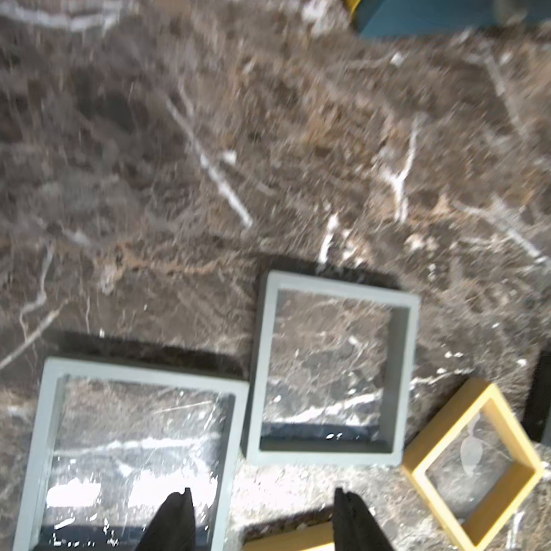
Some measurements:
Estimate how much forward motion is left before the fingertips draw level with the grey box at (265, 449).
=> 9.7 centimeters
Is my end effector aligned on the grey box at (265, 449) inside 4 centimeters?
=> no
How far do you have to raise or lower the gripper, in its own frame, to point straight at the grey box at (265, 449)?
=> 8.6 centimeters down
